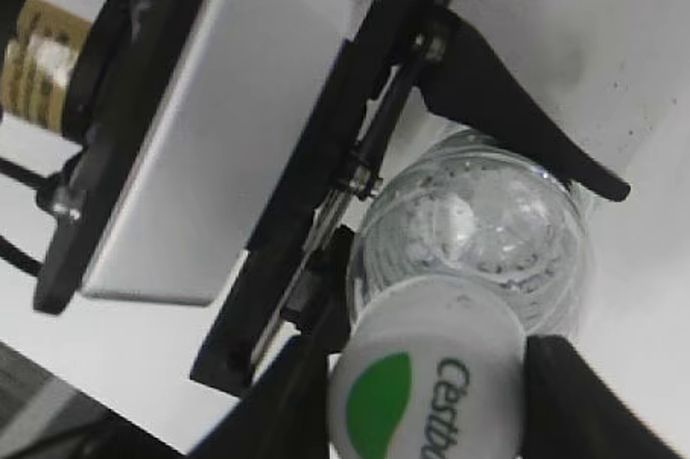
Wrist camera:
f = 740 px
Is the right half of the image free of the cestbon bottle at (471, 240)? no
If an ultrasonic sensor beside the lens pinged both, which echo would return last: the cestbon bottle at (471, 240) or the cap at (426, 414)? the cestbon bottle
